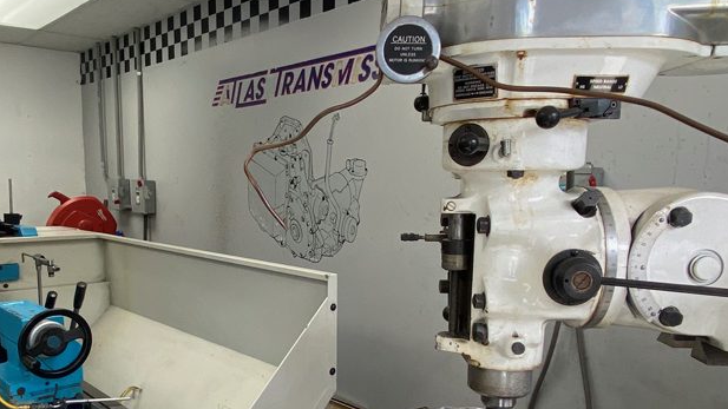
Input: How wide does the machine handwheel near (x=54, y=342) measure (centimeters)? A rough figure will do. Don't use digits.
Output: seventeen centimetres
